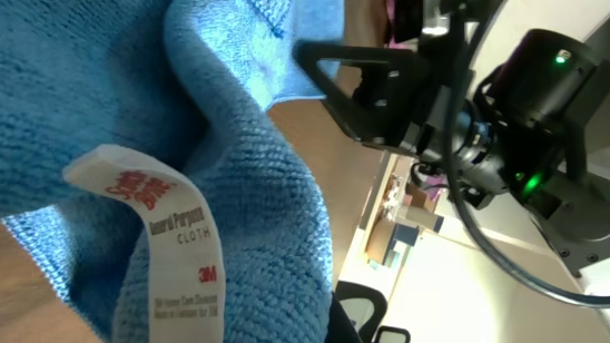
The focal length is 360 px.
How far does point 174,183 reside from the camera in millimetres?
81

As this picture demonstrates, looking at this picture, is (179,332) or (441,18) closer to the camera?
(179,332)

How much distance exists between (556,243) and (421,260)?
11.357 feet

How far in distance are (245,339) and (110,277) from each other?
7.2 cm

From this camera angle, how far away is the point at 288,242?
0.271ft

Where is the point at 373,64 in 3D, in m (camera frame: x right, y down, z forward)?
(0.045, -0.070, 0.237)

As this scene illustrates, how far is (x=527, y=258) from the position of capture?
131.11 inches

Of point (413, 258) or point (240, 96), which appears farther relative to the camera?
point (413, 258)

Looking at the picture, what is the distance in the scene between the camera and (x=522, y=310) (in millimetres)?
3177

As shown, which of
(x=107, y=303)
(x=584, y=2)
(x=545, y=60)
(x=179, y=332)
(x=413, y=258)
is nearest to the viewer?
(x=179, y=332)

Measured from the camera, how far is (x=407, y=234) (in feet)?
5.798

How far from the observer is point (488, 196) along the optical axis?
0.933 feet

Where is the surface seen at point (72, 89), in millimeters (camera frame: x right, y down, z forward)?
(-65, -23, 99)

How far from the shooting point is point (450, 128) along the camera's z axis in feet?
0.734

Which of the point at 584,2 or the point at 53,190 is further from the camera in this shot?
the point at 584,2

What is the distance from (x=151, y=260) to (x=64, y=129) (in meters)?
0.046

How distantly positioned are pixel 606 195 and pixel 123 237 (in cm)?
28.4

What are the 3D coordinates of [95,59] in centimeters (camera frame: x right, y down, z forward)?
(-6.4, -3.4, 10.8)

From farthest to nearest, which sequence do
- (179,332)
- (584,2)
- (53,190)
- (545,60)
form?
(584,2), (545,60), (53,190), (179,332)

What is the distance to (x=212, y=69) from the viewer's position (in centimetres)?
11.8

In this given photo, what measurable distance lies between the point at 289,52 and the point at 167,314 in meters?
0.177

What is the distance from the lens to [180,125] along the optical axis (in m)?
0.137

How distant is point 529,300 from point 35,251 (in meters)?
3.874
